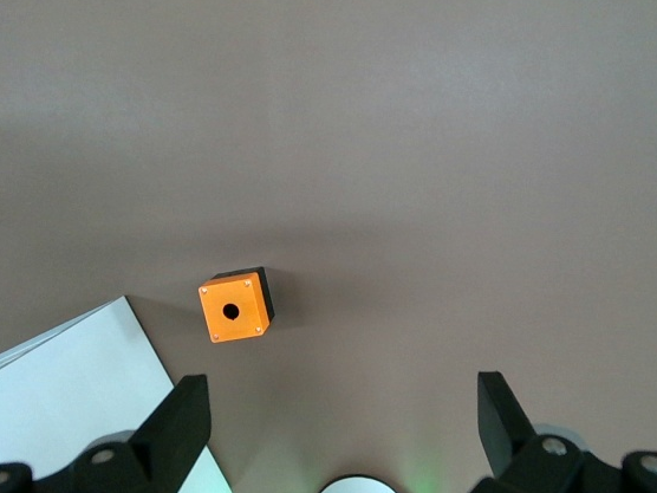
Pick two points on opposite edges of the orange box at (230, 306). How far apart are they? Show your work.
Real span ≈ 8.7 cm
Opposite edges: (204, 312), (269, 298)
Span in pixels = √((269 − 204)² + (312 − 298)²) = 66 px
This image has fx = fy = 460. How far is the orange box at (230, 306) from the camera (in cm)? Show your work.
Depth = focal length × real span ÷ span in pixels = 460 × 8.7 ÷ 66 = 60.6 cm
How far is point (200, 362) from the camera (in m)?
0.676
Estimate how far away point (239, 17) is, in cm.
59.5
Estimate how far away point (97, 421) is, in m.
0.514
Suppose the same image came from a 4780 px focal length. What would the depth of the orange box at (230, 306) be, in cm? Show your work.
Depth = focal length × real span ÷ span in pixels = 4780 × 8.7 ÷ 66 = 630.1 cm
